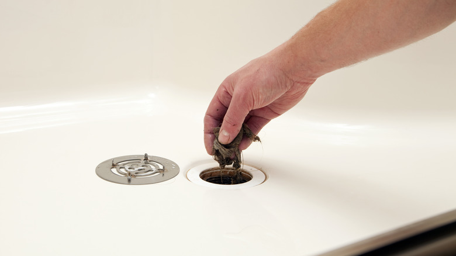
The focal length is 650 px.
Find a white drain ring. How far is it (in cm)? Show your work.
Pixel: (207, 166)
Edge pixels: (187, 175), (265, 179)
Size in pixels = √((265 − 187)² + (179 − 175)²) = 78 px
Real size ≈ 10.3 cm
Depth = focal length × real size / size in pixels = 650 × 10.3 / 78 = 85.8 cm
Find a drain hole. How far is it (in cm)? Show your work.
Pixel: (225, 176)
Edge pixels: (199, 175), (252, 176)
Size in pixels = √((252 − 199)² + (176 − 175)²) = 53 px
Real size ≈ 7.2 cm
Depth = focal length × real size / size in pixels = 650 × 7.2 / 53 = 88.3 cm
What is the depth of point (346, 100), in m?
1.045
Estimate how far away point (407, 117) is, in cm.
101.3
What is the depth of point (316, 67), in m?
0.756
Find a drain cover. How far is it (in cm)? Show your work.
Pixel: (137, 169)
Edge pixels: (95, 170), (178, 169)
Size in pixels = √((178 − 95)² + (170 − 169)²) = 83 px
Real size ≈ 10.8 cm
Depth = focal length × real size / size in pixels = 650 × 10.8 / 83 = 84.6 cm
